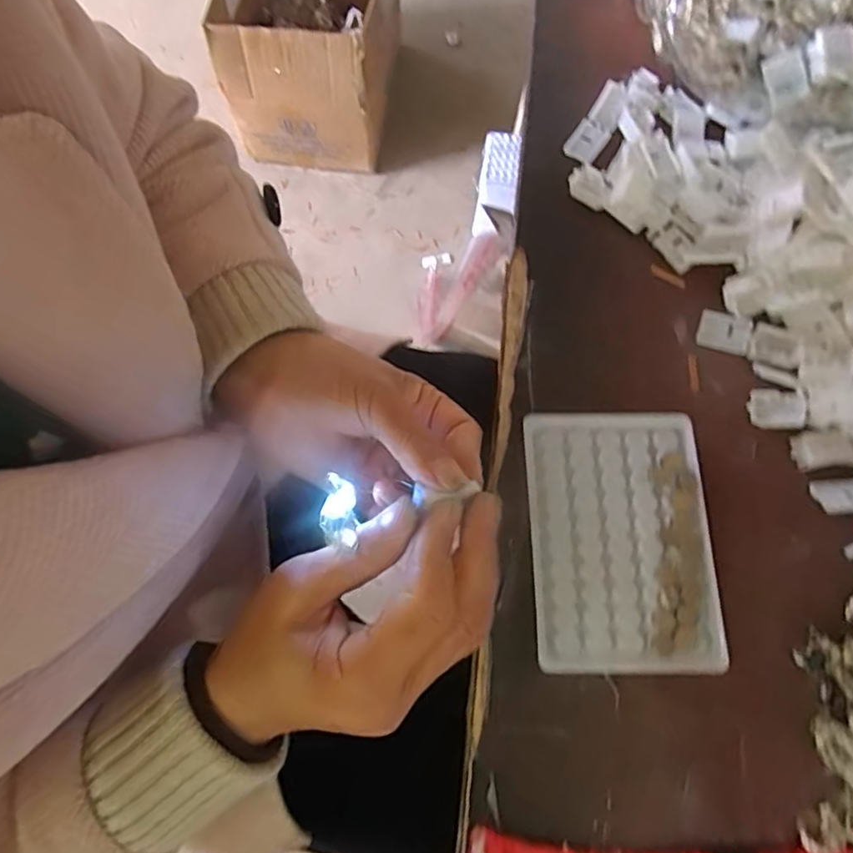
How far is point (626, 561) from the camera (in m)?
0.314
